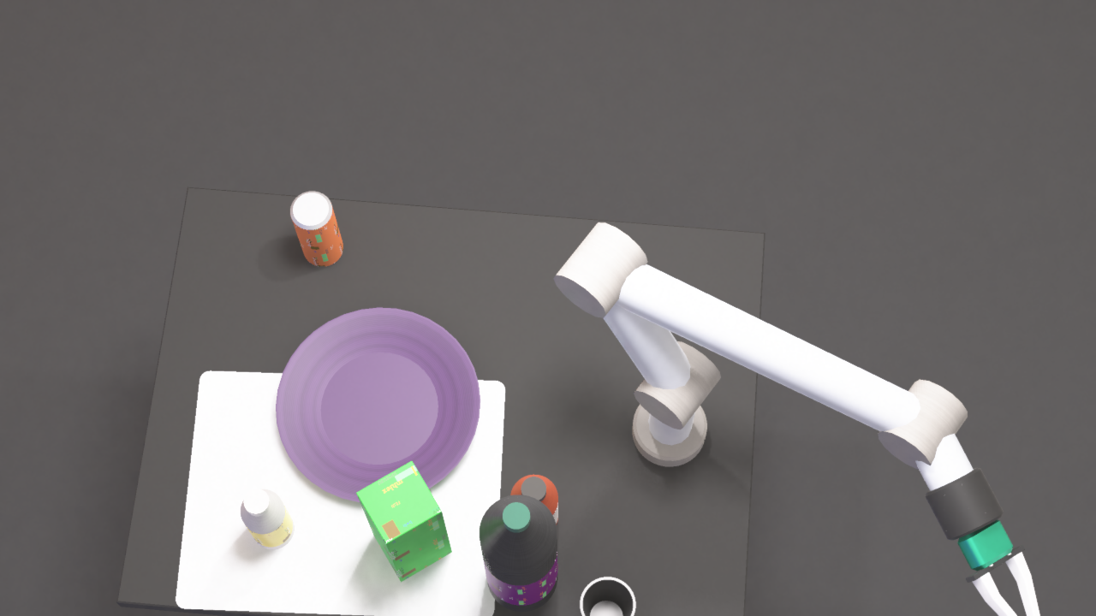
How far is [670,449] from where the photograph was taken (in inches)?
91.77

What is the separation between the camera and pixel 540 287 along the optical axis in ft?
8.023

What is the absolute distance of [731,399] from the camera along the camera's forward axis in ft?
7.840

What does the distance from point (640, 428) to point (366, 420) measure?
0.349m

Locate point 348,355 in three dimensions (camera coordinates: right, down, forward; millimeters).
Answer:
(-257, 61, 2408)

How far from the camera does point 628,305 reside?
6.664 feet

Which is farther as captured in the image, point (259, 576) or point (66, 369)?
point (66, 369)

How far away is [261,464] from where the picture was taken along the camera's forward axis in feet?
7.757

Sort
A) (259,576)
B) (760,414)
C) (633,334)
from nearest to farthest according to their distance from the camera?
(633,334) < (259,576) < (760,414)

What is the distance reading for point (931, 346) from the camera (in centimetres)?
327.4

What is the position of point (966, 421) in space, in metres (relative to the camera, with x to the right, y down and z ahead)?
(0.723, 0.196, 3.225)

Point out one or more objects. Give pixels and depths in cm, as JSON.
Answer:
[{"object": "plate", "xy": [377, 400], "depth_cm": 238.8}, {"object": "box", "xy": [406, 521], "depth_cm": 212.4}]

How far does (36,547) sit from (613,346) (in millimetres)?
1260

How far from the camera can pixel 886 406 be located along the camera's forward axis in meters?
2.094

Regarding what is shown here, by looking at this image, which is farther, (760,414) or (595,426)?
(760,414)

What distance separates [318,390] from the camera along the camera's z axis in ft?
7.845

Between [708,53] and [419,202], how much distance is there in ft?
2.006

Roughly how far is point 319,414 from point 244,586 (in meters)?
0.237
